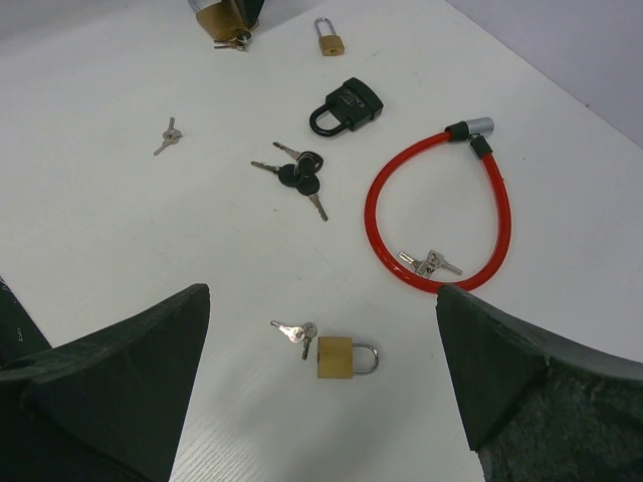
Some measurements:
If I'm looking through this camera, how far away is pixel (x=584, y=461)?
a: 4.3 inches
b: 1.7 inches
c: 2.7 inches
c: 2.7 inches
What's the depth of pixel (x=347, y=336) in this frame?
a: 28.0 inches
b: 14.8 inches
b: 14.8 inches
Is pixel (x=388, y=135) out past 10 inches from the camera?
a: Yes
b: No
a: Yes
What margin of depth does pixel (x=245, y=26) have over pixel (x=219, y=328)?
a: 5.7 inches
b: 2.7 inches
a: 5.7 inches
Now determine: pixel (x=215, y=208) or pixel (x=497, y=100), which is farther from the camera?
a: pixel (x=497, y=100)
b: pixel (x=215, y=208)
a: pixel (x=497, y=100)
How far do you reckon pixel (x=388, y=135) is from pixel (x=584, y=461)?
a: 36.9 inches
b: 17.9 inches
c: 12.5 inches
d: 25.7 inches
b: 17.9 inches
